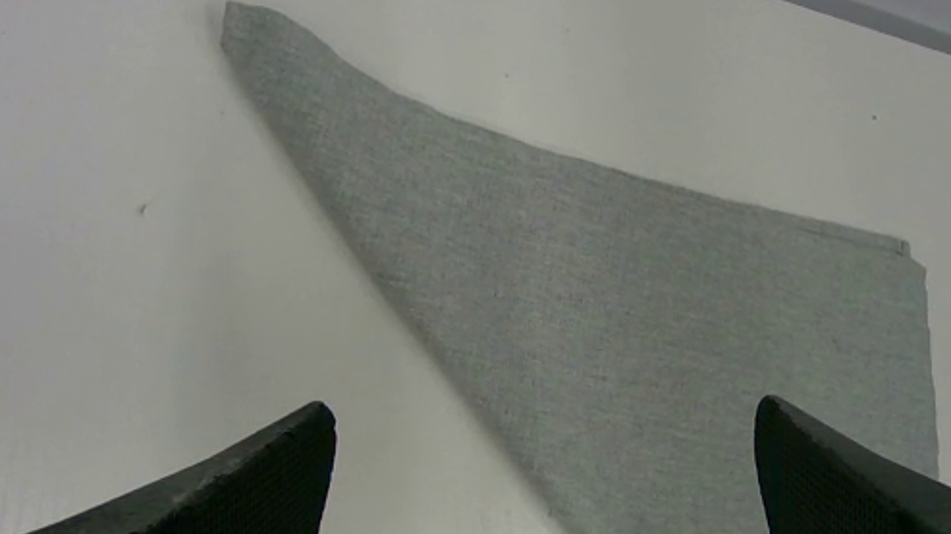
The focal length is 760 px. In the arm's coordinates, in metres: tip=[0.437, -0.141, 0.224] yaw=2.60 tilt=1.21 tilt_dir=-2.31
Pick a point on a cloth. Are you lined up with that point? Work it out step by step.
Cloth: at (614, 317)
Where the gripper would land if lowered straight down: (319, 477)
Offset right in the picture ≈ 0.151 m
Offset up in the picture ≈ 0.092 m
Picture right, in the arm's axes = (cos(yaw), sin(yaw)) = (cos(2.60), sin(2.60)) = (-0.857, 0.516)
Picture up, in the arm's axes = (-sin(yaw), cos(yaw)) = (-0.516, -0.857)
Move = offset right · picture right + offset up · picture up = 0.151 · (-0.857, 0.516) + 0.092 · (-0.516, -0.857) = (-0.177, -0.001) m
Target = tip + move = (0.437, -0.141) + (-0.177, -0.001) = (0.260, -0.142) m
Length of the move = √((-0.177)² + (-0.001)²) = 0.177 m
Lined up (within 0.02 m)? 0.177 ≥ 0.02, so no
